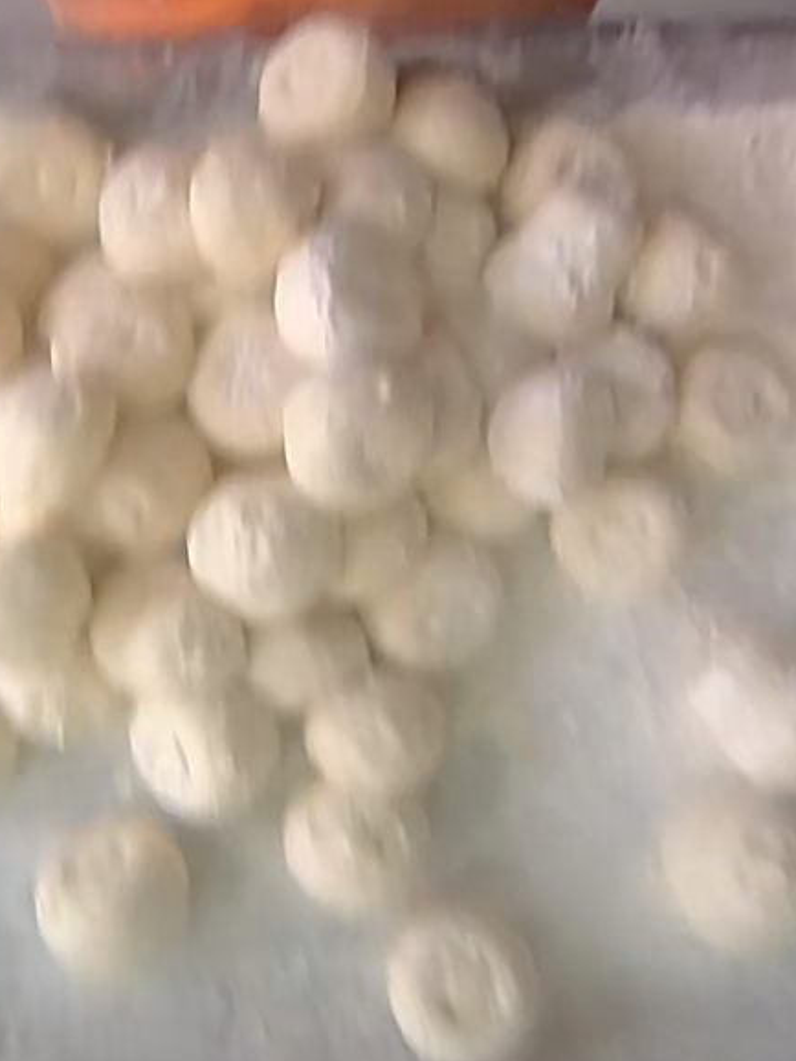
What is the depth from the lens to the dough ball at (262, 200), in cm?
36.3
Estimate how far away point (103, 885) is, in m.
0.325
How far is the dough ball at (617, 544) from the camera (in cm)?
37.9
